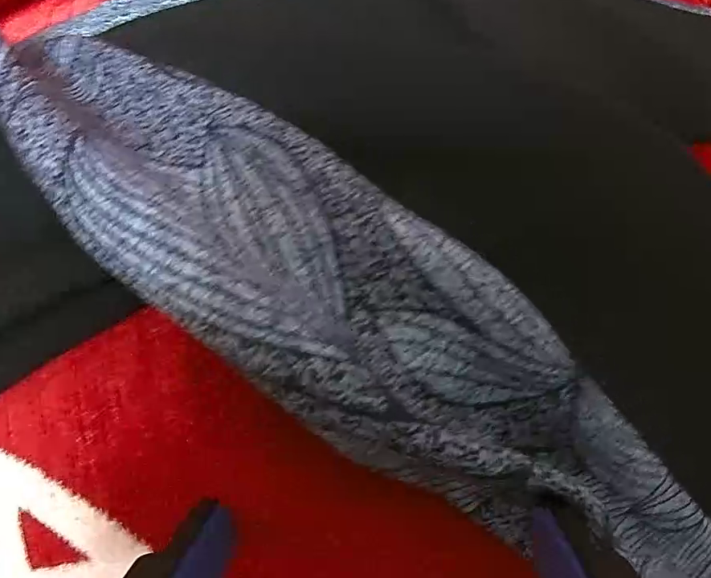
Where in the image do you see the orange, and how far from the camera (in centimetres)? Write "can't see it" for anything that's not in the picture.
can't see it
